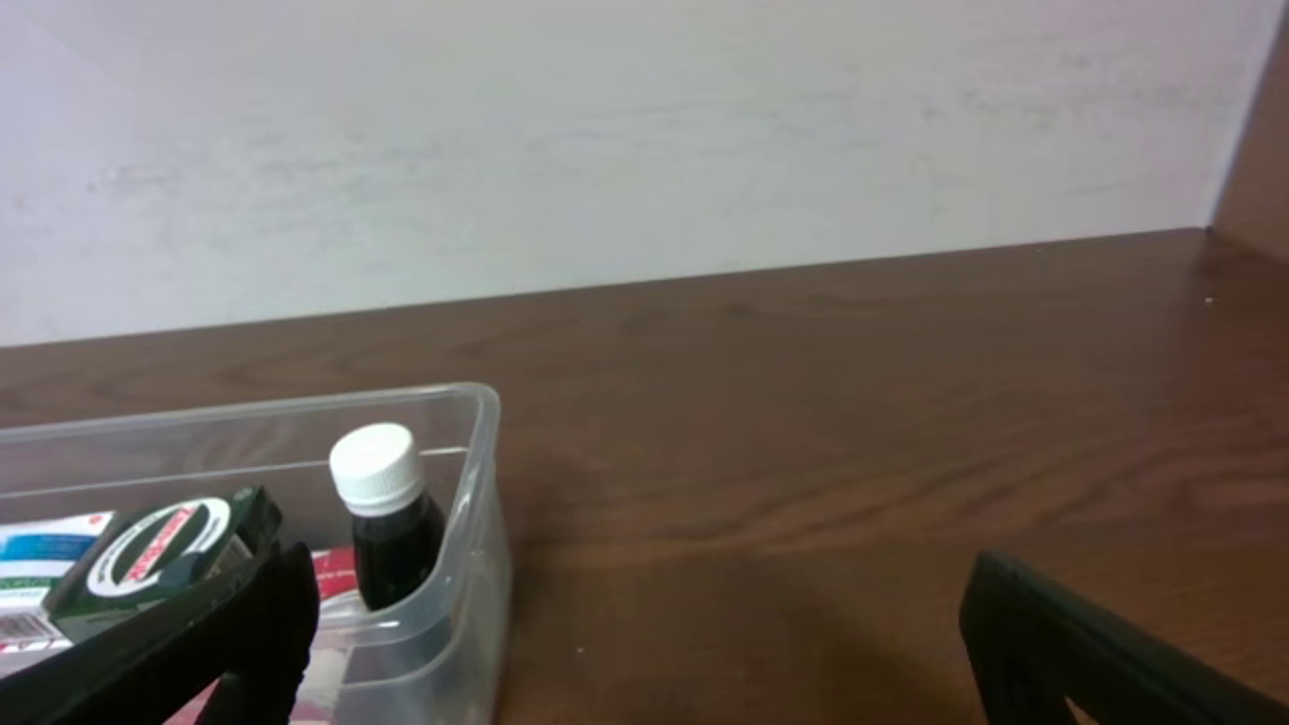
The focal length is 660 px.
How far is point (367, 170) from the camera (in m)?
0.559
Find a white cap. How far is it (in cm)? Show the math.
Position in the image: (373, 454)
Edges: (363, 427), (391, 513)
Span in the image = √((391 − 363)² + (513 − 427)²) = 90 px
True span ≈ 3.3 cm
Distance = focal length × true span ÷ span in the image = 660 × 3.3 ÷ 90 = 24.2 cm
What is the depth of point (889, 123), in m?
0.557
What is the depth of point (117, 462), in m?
0.304
